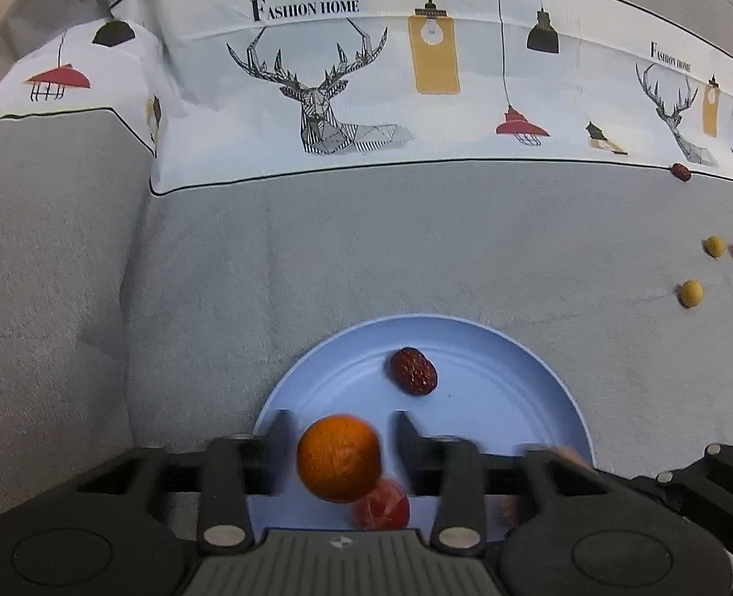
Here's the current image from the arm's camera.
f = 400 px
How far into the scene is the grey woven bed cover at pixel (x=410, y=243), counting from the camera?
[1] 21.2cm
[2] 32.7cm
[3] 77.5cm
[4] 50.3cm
2
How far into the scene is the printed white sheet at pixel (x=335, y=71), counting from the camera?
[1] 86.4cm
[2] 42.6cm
2
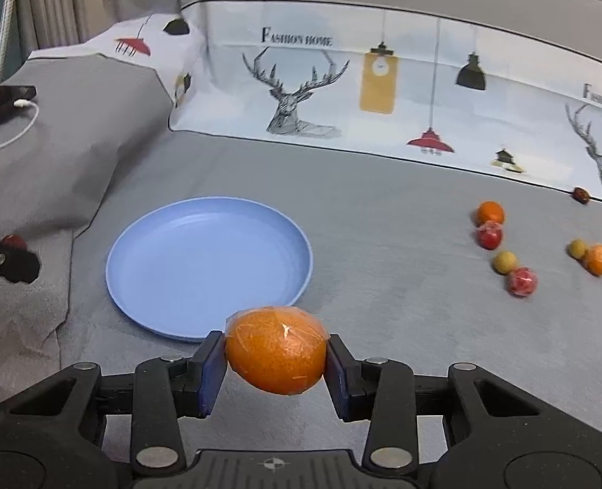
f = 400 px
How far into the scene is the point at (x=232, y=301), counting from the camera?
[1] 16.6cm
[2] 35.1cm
2
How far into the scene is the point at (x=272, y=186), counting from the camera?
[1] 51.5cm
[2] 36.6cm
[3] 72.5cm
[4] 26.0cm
1
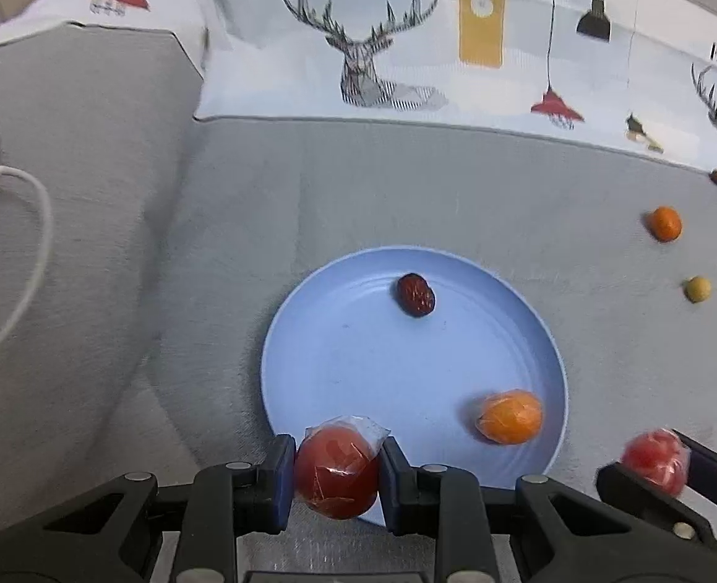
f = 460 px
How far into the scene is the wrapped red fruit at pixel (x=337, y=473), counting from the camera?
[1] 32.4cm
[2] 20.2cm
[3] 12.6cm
3
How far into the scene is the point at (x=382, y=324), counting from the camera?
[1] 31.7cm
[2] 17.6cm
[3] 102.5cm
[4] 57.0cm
1
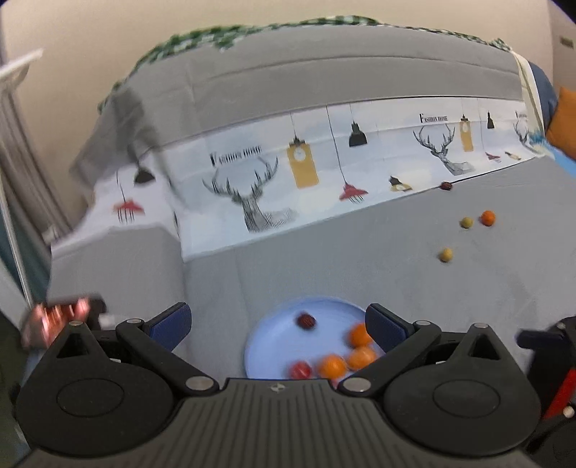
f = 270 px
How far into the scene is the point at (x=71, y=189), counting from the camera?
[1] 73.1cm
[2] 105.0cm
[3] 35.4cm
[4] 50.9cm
1
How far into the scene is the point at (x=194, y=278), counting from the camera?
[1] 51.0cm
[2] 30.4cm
1
